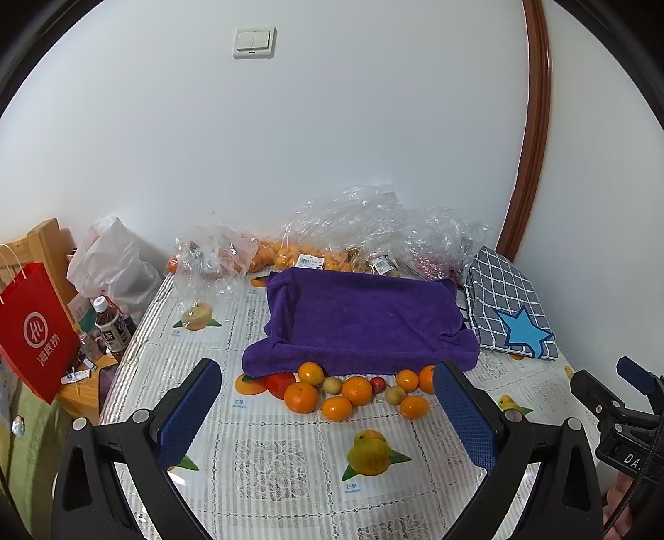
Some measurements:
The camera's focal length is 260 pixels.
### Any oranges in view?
Yes

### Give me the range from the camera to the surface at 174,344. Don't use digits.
Thirty-four centimetres

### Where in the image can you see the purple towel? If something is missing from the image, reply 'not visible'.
362,320

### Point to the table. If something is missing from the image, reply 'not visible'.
291,477

